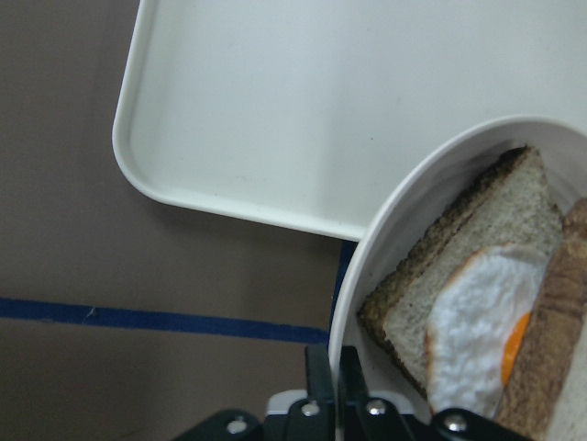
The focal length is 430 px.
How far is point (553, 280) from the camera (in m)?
0.15
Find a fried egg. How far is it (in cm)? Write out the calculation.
Position in the image: (485, 339)
Edge pixels: (431, 311), (520, 342)
Size in the image = √((520 - 431)² + (342 - 311)²) = 94 px
Real size ≈ 3.3 cm
Distance from the camera = focal length × real size / size in the image = 430 × 3.3 / 94 = 15.1 cm
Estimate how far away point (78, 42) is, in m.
0.22
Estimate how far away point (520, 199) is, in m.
0.16
